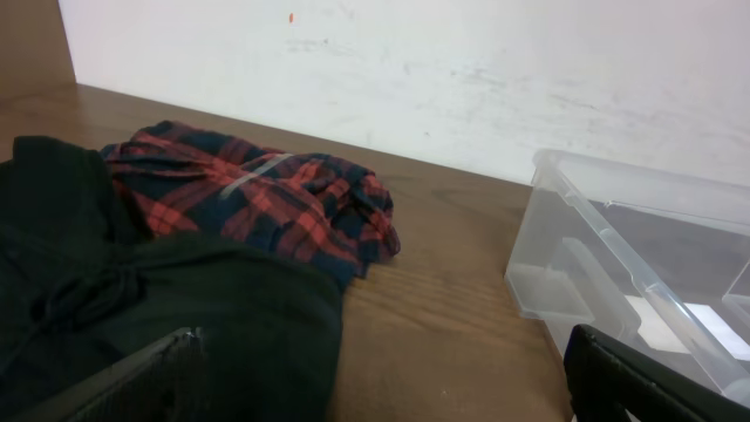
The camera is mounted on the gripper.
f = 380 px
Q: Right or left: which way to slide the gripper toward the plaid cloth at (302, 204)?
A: Should be left.
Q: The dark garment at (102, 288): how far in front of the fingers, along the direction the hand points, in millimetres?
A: That'd be 100 millimetres.
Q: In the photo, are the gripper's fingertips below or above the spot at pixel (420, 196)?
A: In the photo, the gripper's fingertips are below the spot at pixel (420, 196).
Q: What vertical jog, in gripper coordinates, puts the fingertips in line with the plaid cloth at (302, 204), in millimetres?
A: You'd move 63 millimetres down.
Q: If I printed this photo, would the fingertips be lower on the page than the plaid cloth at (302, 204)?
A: Yes.
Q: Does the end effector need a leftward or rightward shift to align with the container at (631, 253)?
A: The answer is right.
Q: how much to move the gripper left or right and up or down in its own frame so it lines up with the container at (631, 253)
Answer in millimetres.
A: You'd move 155 millimetres to the right and 52 millimetres down.
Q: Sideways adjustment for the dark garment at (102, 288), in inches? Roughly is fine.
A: About 6 inches to the left.
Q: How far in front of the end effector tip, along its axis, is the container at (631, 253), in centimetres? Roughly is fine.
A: 12 centimetres.
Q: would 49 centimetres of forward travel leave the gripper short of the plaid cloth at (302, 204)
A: No
